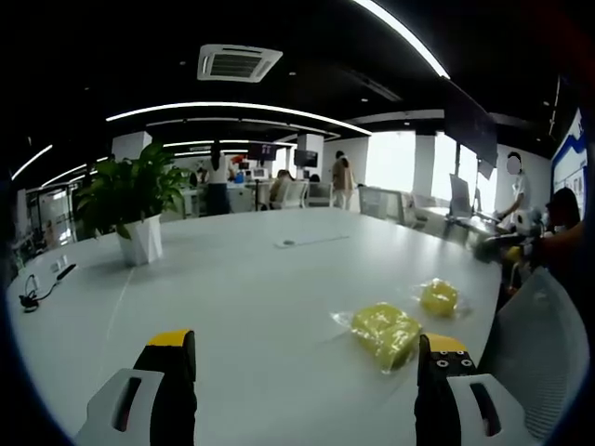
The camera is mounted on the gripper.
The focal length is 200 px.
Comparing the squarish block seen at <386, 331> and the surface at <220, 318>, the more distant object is the surface at <220, 318>.
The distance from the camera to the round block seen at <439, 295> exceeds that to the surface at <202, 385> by 14.4cm.
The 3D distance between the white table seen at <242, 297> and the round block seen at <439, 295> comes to 36.3cm.
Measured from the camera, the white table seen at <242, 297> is 32.6cm away.
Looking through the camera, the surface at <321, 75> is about 237.6cm away.
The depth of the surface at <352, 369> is 20.3cm.
